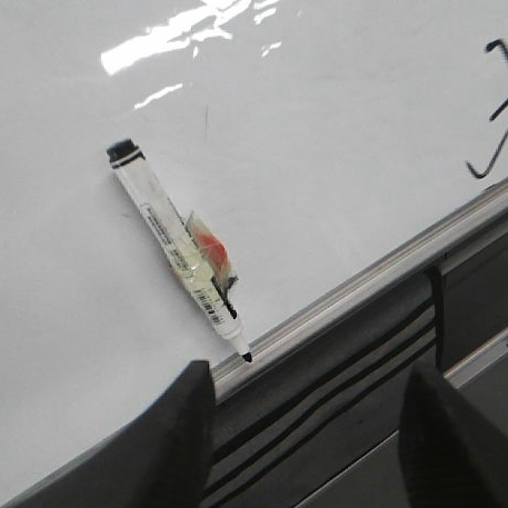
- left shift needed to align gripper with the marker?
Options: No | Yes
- Yes
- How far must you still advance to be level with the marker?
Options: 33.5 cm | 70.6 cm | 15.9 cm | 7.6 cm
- 15.9 cm
